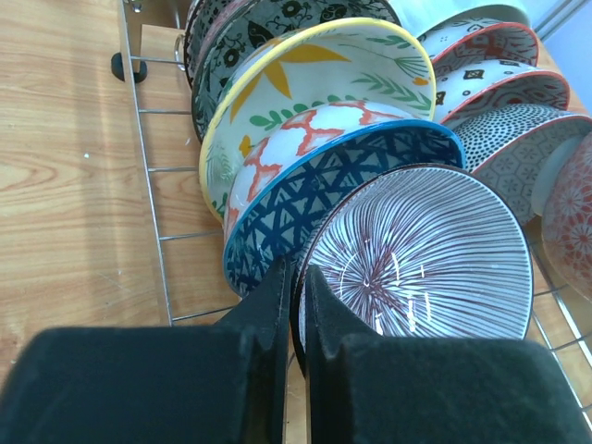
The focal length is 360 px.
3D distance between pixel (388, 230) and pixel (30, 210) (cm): 19
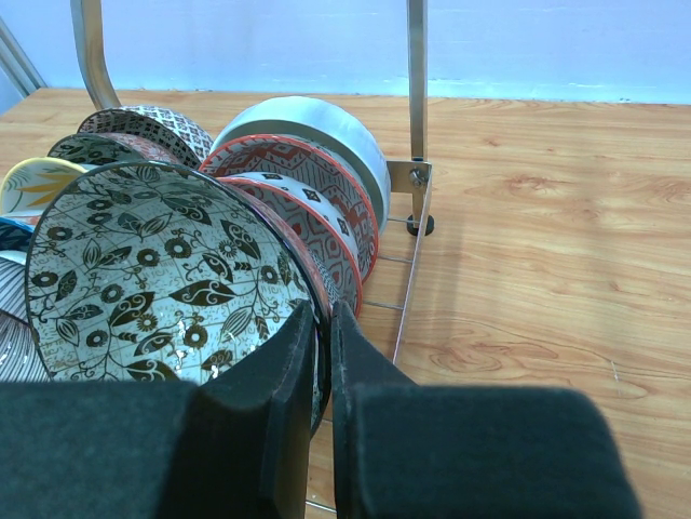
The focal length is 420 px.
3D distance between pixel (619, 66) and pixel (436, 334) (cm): 39
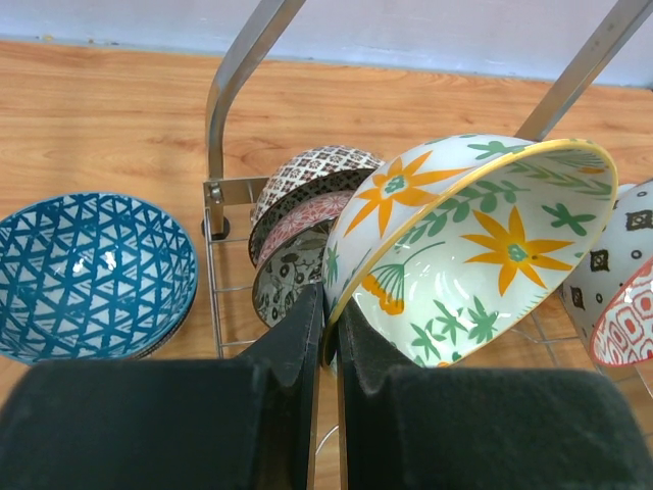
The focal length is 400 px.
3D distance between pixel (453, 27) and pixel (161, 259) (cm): 47
